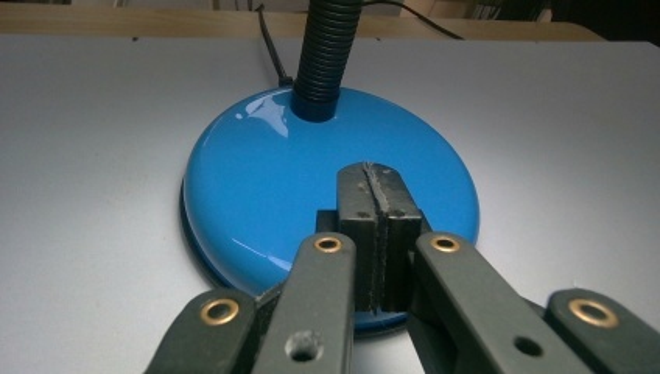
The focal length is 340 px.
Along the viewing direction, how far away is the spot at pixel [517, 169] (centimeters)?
I'd estimate 22.3 centimeters.
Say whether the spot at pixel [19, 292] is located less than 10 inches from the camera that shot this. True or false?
true
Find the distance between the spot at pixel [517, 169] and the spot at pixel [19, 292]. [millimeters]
Approximately 264 millimeters.
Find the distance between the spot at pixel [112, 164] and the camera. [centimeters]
Somewhere near 17.2 centimeters.
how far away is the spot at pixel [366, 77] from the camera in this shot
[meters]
I'd estimate 0.268 meters.
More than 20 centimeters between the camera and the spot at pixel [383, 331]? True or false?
false
